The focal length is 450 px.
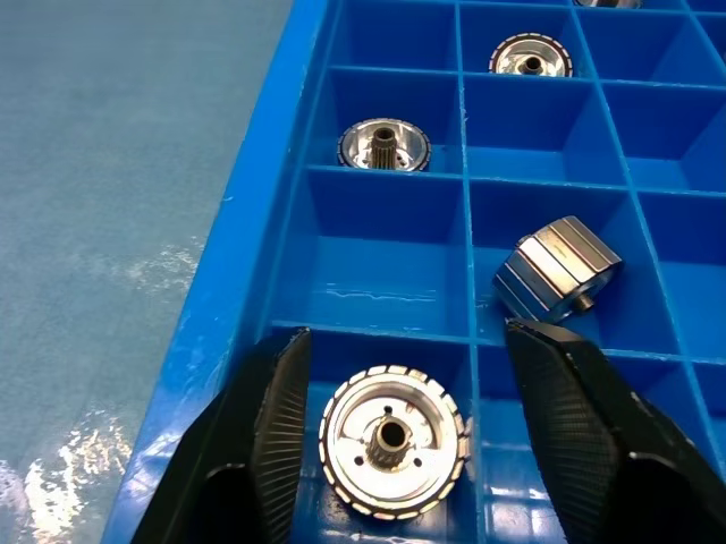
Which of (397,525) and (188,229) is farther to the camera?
(188,229)

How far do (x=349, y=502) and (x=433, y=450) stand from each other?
26mm

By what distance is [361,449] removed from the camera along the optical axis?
0.121 m

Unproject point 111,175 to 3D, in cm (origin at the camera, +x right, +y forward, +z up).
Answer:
(-12.2, 21.5, 4.8)

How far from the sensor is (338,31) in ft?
0.623

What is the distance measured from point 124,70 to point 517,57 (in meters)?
0.218

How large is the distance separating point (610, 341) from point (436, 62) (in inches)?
5.98

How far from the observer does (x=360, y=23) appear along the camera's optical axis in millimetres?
205

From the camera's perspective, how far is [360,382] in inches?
5.05

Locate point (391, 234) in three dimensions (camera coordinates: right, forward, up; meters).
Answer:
(0.012, 0.179, 0.016)

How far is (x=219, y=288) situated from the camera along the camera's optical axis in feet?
0.347

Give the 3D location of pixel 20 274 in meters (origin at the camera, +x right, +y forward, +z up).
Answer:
(-0.143, 0.184, 0.000)

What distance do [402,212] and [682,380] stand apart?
101 millimetres

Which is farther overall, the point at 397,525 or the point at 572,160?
the point at 572,160

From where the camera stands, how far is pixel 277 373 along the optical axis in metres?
0.078

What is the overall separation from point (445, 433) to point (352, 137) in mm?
115

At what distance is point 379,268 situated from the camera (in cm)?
17.8

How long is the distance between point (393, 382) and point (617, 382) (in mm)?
66

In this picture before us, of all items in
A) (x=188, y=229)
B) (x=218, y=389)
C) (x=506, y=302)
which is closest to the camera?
(x=218, y=389)

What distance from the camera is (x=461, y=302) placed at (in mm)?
143

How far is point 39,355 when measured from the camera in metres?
0.166

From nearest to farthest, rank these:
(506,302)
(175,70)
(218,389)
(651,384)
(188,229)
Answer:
(218,389) < (651,384) < (506,302) < (188,229) < (175,70)

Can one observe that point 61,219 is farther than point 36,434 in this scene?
Yes
